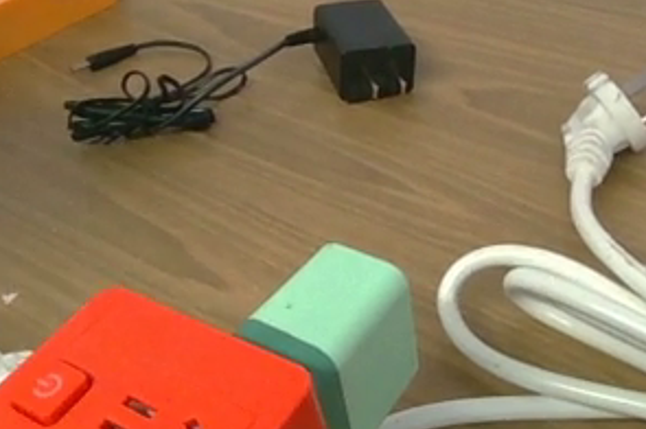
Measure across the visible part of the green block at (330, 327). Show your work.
Real span ≈ 4.1 cm
Opposite edges: (287, 280), (397, 399)
Apparent span = √((397 - 287)² + (399 - 280)²) = 162 px
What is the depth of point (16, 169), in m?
0.388
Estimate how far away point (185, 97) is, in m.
0.394
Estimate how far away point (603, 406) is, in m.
0.242
